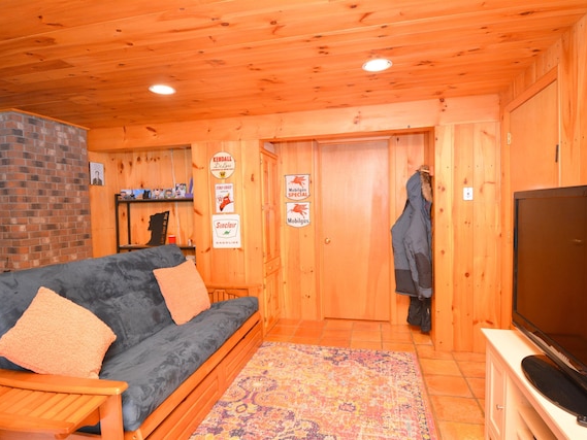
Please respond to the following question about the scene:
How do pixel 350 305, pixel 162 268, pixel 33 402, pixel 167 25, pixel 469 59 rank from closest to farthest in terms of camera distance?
pixel 33 402 → pixel 167 25 → pixel 469 59 → pixel 162 268 → pixel 350 305

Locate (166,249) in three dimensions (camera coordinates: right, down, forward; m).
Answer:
(-1.12, 0.26, 2.83)

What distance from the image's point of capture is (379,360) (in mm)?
2641

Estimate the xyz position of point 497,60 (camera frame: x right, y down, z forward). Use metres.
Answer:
(1.29, -1.01, 2.01)

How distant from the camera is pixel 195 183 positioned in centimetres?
331

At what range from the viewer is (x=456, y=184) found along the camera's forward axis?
278cm

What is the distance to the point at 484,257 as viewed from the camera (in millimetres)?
2739

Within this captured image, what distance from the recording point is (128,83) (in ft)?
7.40

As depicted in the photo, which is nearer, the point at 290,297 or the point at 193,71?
the point at 193,71

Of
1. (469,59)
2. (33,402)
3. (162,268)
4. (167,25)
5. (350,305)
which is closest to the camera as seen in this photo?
(33,402)

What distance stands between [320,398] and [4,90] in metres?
3.08

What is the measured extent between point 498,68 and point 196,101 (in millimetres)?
2253

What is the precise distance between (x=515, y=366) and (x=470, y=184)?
1765 mm

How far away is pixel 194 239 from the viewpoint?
11.6 feet

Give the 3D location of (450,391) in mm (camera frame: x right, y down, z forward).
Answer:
(1087, 1186, 2217)

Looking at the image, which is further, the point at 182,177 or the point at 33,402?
the point at 182,177

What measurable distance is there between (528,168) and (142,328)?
2.84 metres

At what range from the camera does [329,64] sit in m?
2.02

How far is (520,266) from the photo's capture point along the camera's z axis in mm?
1631

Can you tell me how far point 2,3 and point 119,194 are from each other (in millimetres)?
2641

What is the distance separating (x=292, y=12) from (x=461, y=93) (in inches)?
70.9

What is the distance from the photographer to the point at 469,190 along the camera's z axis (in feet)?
9.02

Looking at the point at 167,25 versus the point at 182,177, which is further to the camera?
the point at 182,177
